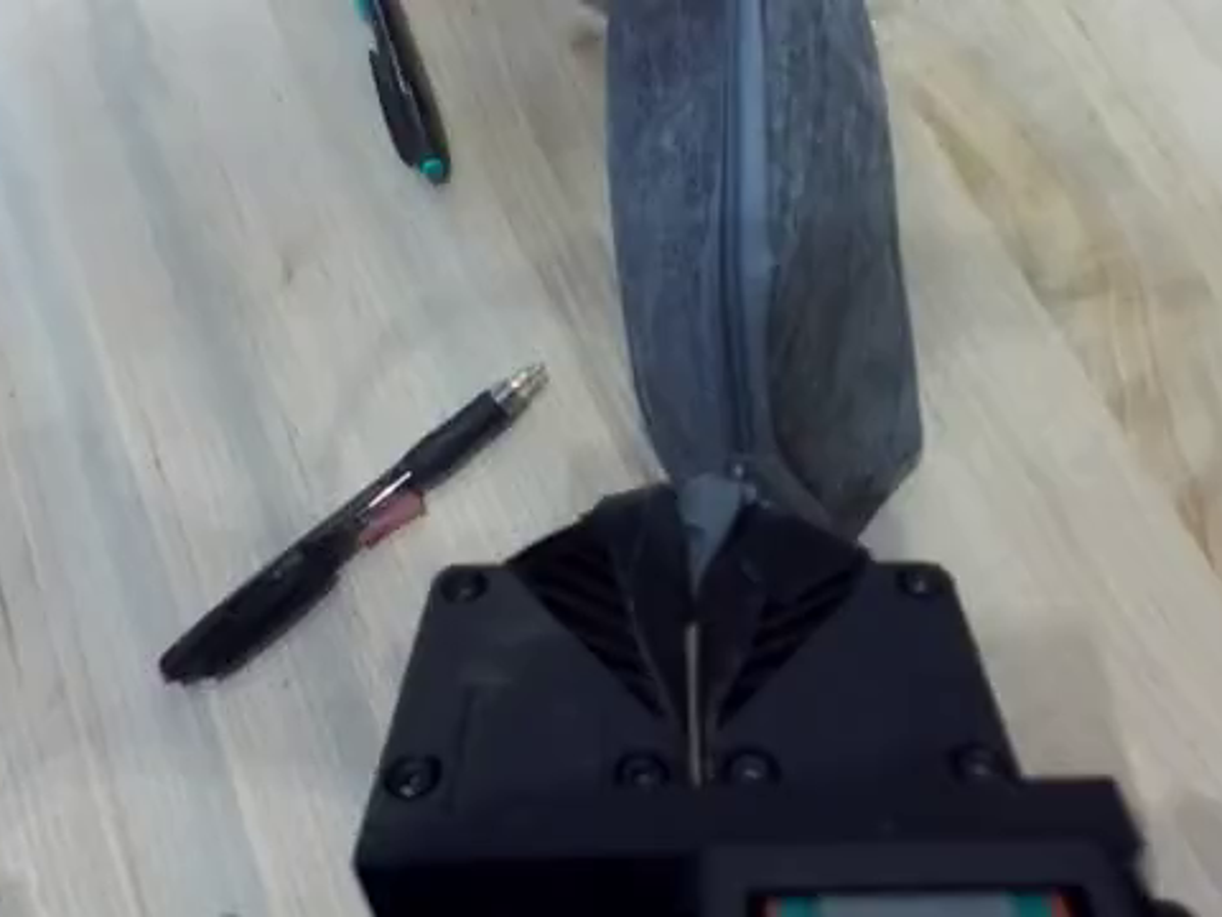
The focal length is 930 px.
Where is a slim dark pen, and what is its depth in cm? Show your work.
Location: (271, 602)
Endpoints: (172, 682), (546, 379)
Apparent span = √((546 - 172)² + (682 - 379)²) = 481 px
Real span ≈ 14.3 cm
Distance = focal length · real span / apparent span = 930 · 14.3 / 481 = 27.6 cm
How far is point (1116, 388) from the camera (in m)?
0.276
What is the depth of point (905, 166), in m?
0.301
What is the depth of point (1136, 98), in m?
0.298
